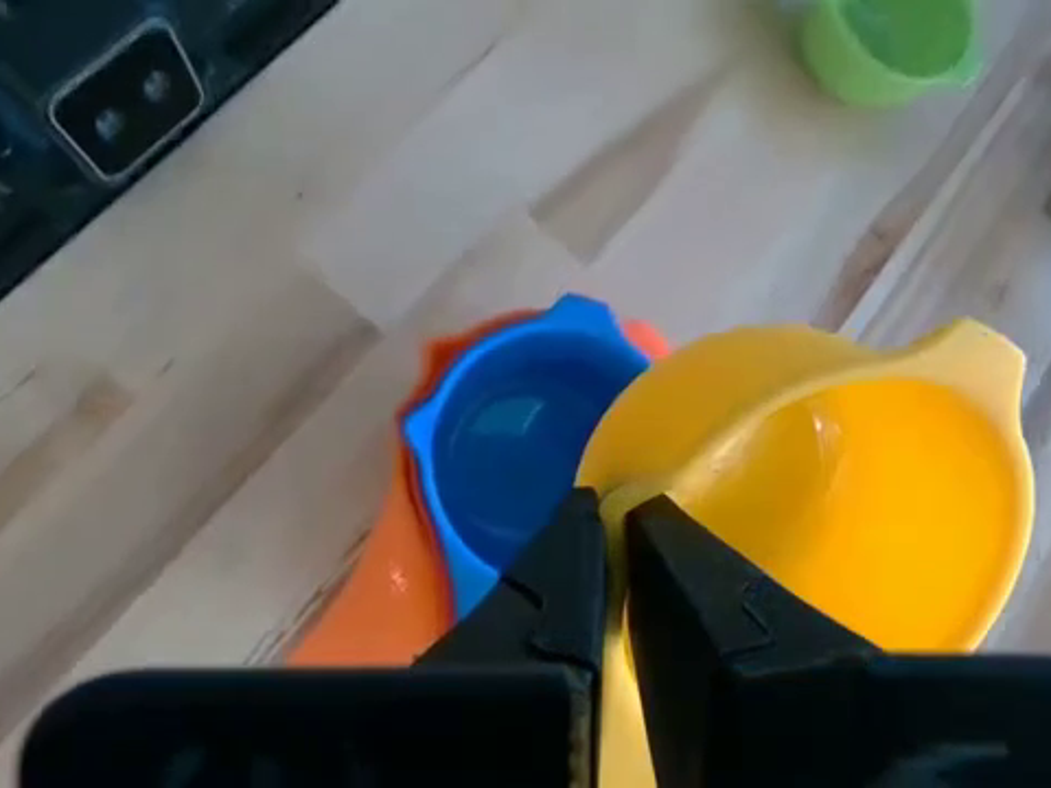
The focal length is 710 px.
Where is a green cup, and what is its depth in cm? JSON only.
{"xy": [885, 68], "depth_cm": 27.1}
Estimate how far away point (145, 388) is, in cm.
23.0
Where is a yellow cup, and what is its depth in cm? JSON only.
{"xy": [835, 449], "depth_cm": 14.0}
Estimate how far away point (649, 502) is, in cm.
9.8
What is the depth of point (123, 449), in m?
0.227
